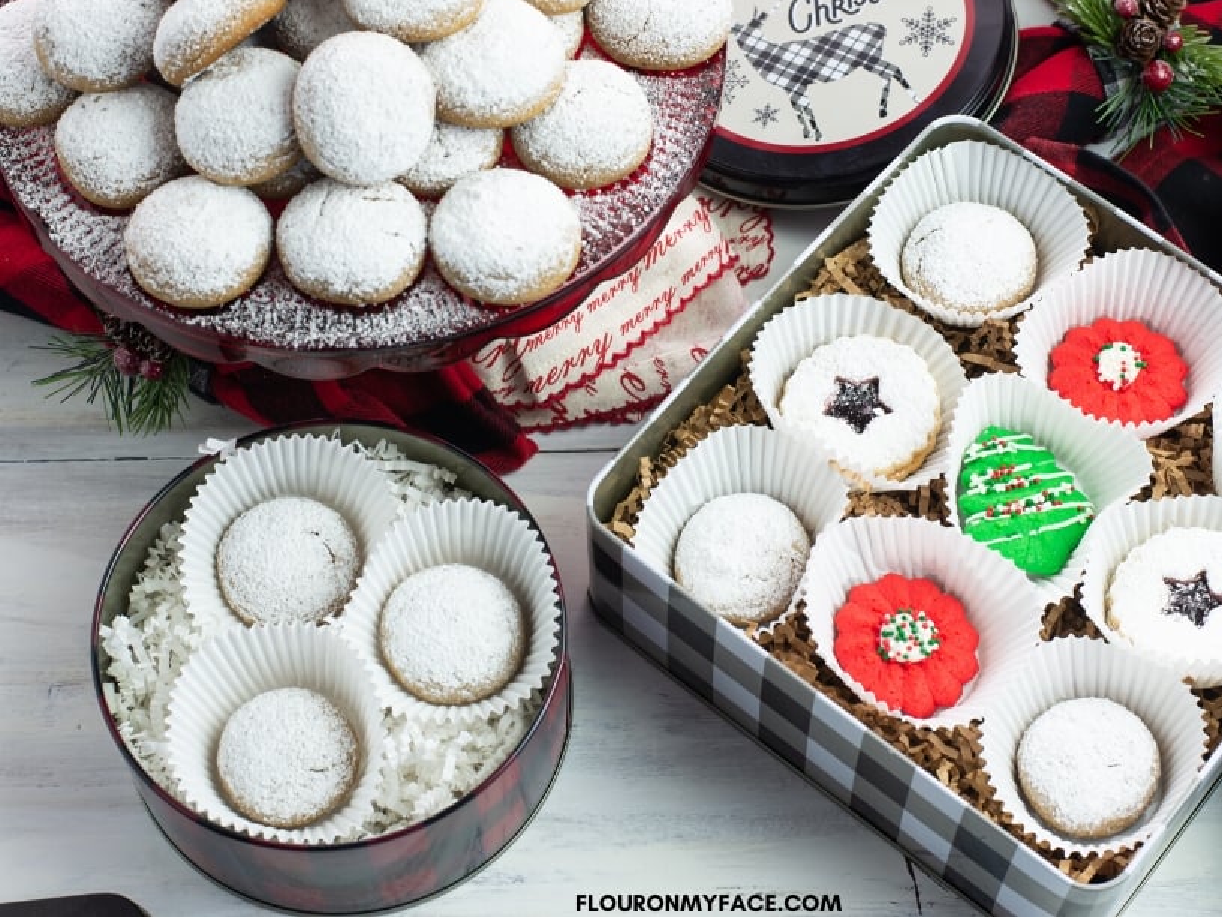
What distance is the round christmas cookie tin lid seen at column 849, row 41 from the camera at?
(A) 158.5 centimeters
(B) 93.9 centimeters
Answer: B
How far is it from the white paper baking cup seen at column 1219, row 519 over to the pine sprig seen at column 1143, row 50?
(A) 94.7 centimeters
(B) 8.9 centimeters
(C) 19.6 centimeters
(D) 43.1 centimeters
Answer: C
